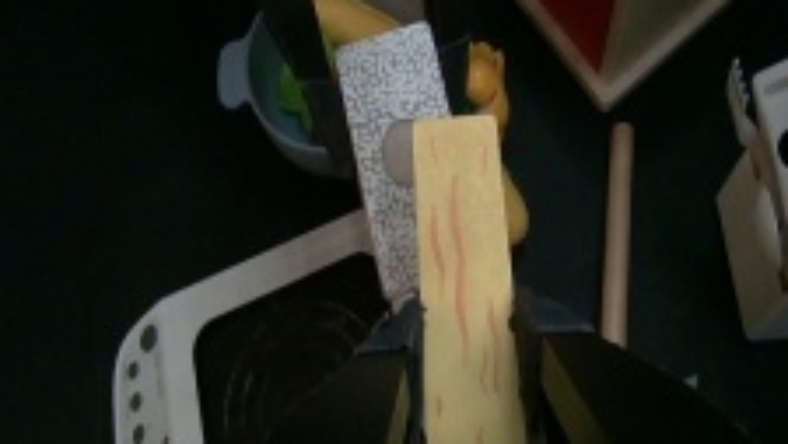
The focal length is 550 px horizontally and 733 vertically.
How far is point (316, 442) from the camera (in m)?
0.086
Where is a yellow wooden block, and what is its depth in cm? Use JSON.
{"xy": [471, 375], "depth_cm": 13.6}
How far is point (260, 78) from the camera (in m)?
0.404
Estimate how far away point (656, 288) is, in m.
0.356
